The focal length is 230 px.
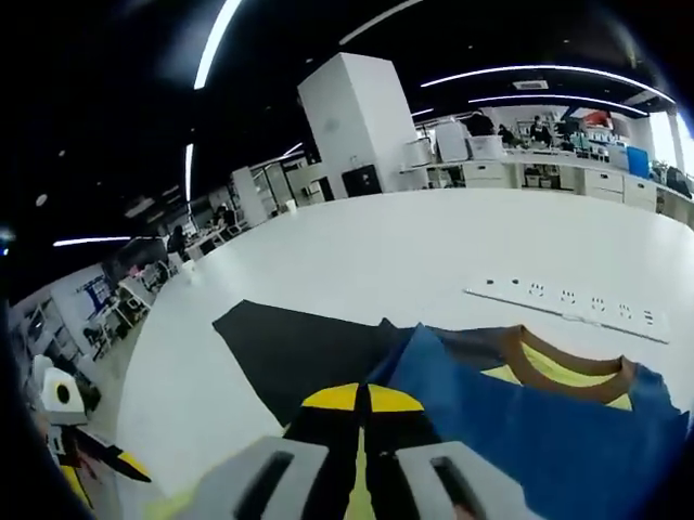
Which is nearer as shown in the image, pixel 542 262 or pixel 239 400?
pixel 239 400

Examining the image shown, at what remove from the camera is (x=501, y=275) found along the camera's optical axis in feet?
0.825

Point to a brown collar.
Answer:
(564, 374)

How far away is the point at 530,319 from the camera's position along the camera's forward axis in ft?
0.587

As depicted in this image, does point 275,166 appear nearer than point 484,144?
No

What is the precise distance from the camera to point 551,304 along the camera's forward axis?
179 mm

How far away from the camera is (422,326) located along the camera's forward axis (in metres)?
0.218

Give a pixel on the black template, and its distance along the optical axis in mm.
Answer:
(293, 346), 254 mm

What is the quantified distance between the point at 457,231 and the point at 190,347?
1.782ft

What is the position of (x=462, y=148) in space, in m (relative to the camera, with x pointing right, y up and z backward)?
(0.949, 1.162, -1.697)

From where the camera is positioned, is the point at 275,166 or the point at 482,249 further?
the point at 275,166

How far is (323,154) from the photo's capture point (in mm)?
2792

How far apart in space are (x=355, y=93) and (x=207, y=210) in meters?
4.566

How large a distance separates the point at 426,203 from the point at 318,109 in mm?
2782

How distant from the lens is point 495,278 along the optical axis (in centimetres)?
25.1

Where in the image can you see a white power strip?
[564, 298]

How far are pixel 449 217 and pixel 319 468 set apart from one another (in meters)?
0.528

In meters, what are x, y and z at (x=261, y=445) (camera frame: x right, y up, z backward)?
(-0.029, -0.052, -0.051)

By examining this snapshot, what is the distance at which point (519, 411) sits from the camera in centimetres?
10.7

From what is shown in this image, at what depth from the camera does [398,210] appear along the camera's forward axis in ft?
2.119
